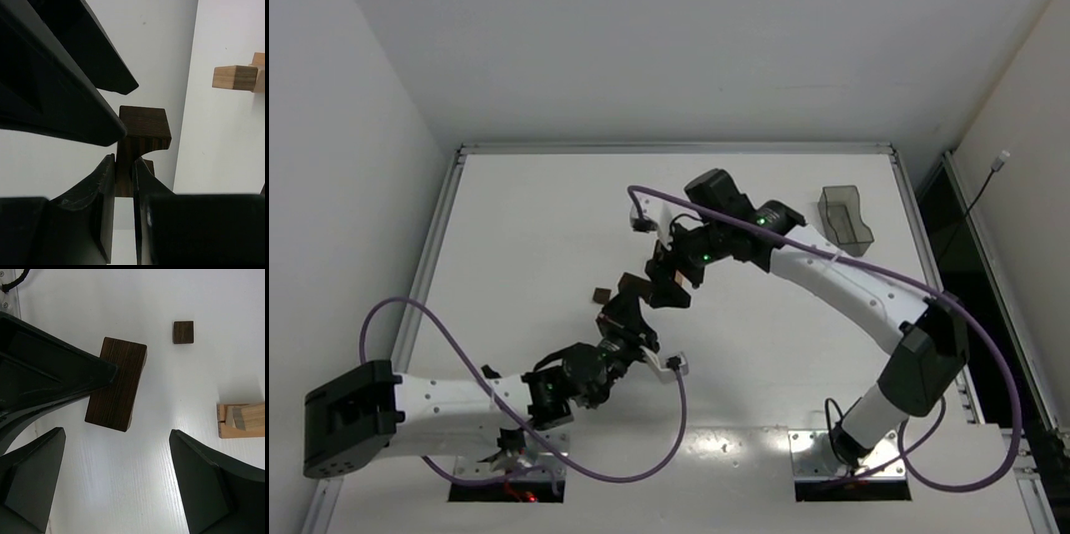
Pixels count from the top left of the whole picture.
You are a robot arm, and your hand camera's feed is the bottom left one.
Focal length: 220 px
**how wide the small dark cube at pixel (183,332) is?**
0.03 m

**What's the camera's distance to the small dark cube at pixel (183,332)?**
0.33 m

